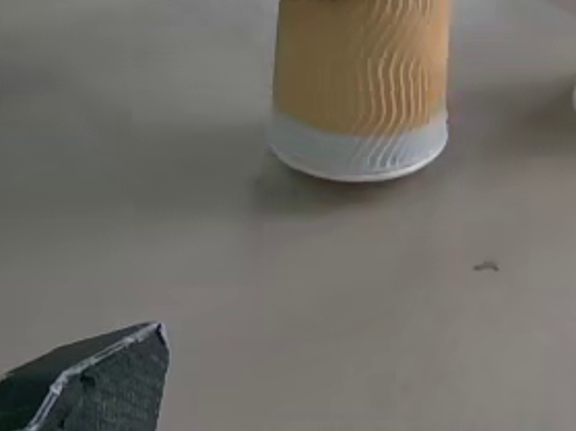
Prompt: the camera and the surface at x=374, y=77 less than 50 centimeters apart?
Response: Yes.

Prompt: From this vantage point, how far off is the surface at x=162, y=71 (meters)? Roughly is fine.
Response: 0.39 meters.

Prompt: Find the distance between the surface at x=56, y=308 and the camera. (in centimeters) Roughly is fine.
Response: 28 centimeters.

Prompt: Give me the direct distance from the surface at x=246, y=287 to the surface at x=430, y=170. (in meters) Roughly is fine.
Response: 0.09 meters.

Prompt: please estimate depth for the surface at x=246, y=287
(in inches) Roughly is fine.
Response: 11 inches.

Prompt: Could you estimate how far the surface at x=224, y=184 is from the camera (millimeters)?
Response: 322 millimeters.

